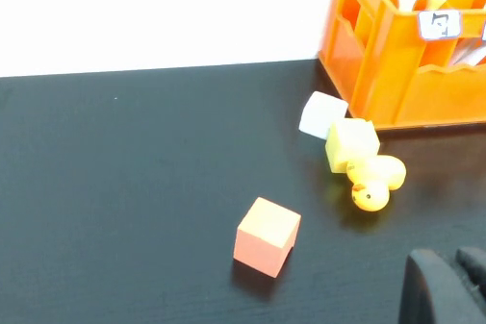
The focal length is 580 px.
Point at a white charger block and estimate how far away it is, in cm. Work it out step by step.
Location: (323, 109)
Endpoints: (315, 135), (330, 95)
Size in pixels = √((330 − 315)² + (135 − 95)²) = 43 px
True size ≈ 4.3 cm
Distance = focal length × true size ÷ size in pixels = 580 × 4.3 ÷ 43 = 58.0 cm
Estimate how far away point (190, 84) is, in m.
0.616
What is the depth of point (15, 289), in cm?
41.4
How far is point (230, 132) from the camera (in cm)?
56.1
